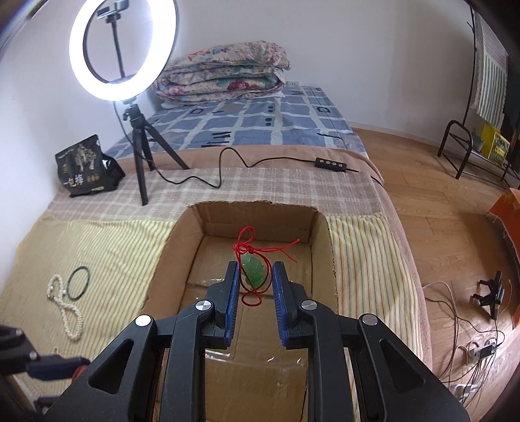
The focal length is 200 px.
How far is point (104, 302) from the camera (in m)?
0.215
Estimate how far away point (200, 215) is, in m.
0.260
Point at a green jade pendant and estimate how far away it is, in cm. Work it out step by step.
Position in the image: (255, 268)
Endpoints: (242, 265), (265, 277)
Size in pixels = sqrt((265 - 242)**2 + (277 - 265)**2) = 26 px
Real size ~ 1.6 cm
Distance = focal length * real size / size in pixels = 200 * 1.6 / 26 = 12.3 cm
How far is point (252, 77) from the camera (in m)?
0.841
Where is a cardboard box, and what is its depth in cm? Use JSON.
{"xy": [255, 380], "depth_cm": 15.0}
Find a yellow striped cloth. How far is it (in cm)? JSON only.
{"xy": [120, 252], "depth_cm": 27.7}
